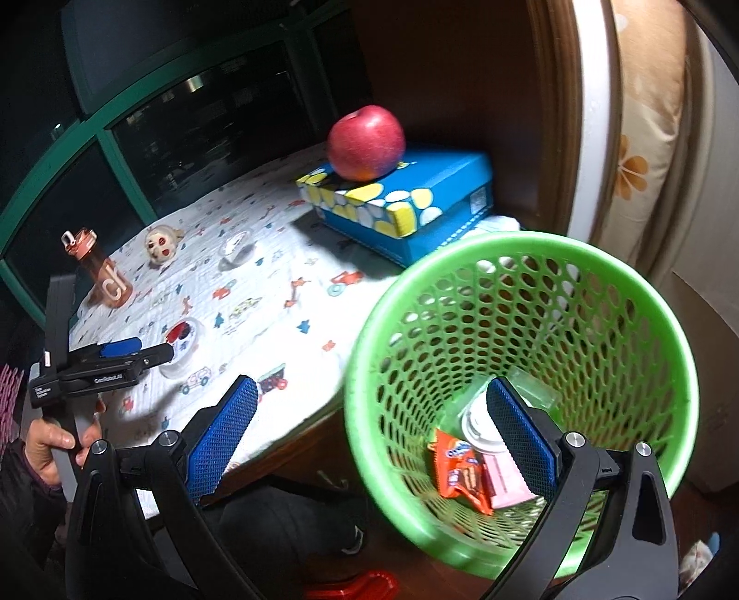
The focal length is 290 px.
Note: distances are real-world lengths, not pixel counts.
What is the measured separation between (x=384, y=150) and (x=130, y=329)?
0.551 m

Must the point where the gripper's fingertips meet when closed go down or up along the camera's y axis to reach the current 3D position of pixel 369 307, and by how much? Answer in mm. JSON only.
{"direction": "up", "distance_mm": 27}

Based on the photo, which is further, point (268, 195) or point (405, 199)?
point (268, 195)

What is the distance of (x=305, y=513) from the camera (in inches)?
13.22

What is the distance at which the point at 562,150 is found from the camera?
225 mm

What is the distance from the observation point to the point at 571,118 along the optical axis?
0.654ft

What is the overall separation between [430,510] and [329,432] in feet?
0.533

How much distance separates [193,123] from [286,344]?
29.28 inches

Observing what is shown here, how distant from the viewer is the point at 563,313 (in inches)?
10.02

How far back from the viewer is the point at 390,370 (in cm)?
21.8

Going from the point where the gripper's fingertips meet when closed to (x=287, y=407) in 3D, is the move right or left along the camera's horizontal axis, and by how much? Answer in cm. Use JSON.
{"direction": "left", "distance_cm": 7.7}

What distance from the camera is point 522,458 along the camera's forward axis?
74 mm

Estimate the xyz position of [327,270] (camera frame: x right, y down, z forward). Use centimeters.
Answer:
(-5.7, -3.5, 35.8)

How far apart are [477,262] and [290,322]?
0.203 metres

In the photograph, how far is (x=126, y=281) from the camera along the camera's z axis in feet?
1.664

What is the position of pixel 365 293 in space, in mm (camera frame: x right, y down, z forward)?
(-7, -5, 303)

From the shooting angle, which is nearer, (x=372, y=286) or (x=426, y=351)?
(x=426, y=351)

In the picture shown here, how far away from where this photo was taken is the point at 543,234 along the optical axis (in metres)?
0.227

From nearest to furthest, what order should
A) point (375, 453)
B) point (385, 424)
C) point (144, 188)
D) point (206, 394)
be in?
point (375, 453) < point (385, 424) < point (206, 394) < point (144, 188)

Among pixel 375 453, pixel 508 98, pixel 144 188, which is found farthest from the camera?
pixel 144 188

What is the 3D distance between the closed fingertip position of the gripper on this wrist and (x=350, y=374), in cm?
5.6

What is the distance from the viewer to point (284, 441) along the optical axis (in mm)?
222

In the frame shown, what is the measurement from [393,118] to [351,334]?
0.773ft

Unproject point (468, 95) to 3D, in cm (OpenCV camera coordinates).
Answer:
(11.2, -23.4, 25.5)

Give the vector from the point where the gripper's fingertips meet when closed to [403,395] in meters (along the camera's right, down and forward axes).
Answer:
(0.029, 0.055, 0.127)

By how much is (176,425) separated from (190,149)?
748 millimetres
